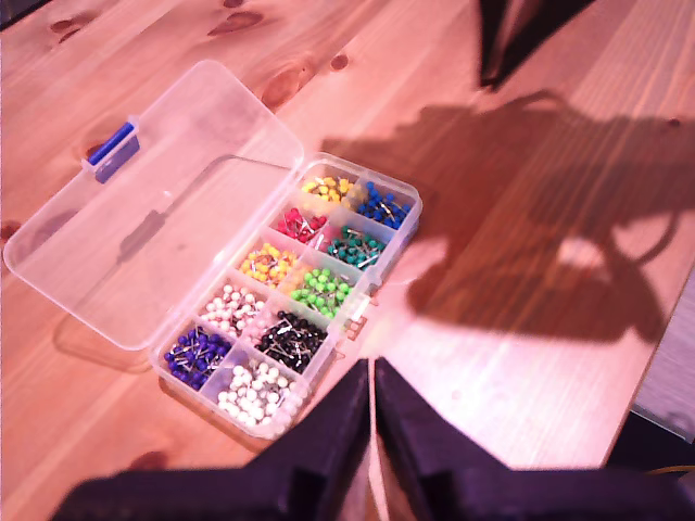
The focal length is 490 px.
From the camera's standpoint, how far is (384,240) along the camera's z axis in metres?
0.223

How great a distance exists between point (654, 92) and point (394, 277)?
0.578 ft

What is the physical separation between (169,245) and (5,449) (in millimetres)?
109

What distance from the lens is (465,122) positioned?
10.54 inches

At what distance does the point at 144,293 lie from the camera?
233 mm

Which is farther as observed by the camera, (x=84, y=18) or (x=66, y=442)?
(x=84, y=18)

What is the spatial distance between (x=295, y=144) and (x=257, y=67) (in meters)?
0.074

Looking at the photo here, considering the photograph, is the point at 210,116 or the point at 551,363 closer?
the point at 551,363

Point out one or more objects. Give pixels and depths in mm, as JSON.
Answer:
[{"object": "blue clasp", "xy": [112, 150], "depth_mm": 207}]

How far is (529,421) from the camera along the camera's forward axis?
0.186m

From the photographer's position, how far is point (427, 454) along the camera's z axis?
8.3cm

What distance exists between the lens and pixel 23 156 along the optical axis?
292mm

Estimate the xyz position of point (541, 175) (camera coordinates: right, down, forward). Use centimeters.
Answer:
(9.2, -4.5, 24.4)

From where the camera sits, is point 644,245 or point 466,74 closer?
point 644,245

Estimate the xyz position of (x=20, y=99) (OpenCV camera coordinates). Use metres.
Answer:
(-0.219, -0.109, 0.321)

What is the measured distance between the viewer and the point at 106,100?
0.310m

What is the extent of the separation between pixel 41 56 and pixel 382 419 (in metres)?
0.371

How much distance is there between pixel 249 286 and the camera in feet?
0.713
